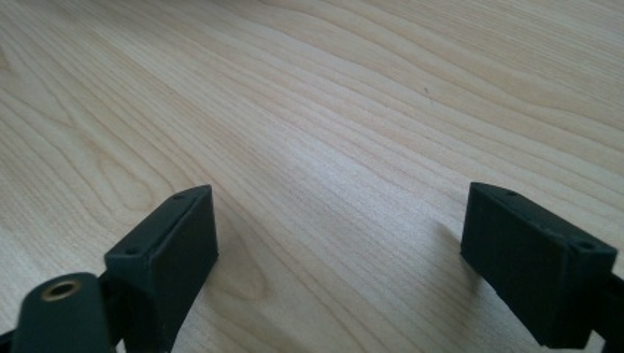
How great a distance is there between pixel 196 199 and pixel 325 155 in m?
0.06

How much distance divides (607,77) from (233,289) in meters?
0.18

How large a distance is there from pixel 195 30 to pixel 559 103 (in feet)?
0.56

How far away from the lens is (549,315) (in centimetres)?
6.1

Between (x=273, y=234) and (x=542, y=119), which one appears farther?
(x=542, y=119)

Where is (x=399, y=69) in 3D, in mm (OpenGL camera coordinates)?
(40, 48, -144)

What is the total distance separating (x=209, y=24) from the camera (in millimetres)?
159

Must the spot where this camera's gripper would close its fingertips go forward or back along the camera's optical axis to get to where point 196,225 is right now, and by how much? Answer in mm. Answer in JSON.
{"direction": "back", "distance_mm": 38}

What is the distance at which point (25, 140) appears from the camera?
12.4 centimetres

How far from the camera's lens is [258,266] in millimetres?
101

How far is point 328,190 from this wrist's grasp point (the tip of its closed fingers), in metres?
0.003

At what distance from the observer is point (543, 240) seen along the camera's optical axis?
0.06 m

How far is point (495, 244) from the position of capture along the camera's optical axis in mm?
75

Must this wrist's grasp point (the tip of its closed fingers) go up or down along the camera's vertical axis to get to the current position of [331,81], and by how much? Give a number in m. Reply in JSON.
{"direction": "up", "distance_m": 0.048}

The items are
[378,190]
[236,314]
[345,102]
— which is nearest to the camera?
[236,314]

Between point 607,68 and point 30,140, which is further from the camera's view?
point 607,68

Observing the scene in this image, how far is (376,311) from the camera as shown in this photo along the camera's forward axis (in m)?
0.09

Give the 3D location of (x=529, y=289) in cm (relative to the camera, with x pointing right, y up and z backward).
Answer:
(4.5, -2.3, -6.5)

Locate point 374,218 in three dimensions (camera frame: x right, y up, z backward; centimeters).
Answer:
(2.1, -1.4, -10.9)

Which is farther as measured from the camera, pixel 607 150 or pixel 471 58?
pixel 471 58

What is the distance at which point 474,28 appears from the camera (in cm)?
15.8

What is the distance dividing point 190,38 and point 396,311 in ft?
0.48

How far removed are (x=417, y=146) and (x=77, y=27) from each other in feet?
0.57

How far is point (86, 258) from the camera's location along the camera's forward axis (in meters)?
0.10

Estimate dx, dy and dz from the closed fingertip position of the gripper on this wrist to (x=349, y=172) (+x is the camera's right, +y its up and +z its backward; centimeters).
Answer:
(0.5, 0.8, -0.5)

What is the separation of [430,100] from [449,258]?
2.63 inches

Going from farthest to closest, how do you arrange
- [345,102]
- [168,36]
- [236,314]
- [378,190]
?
[168,36] > [345,102] > [378,190] > [236,314]
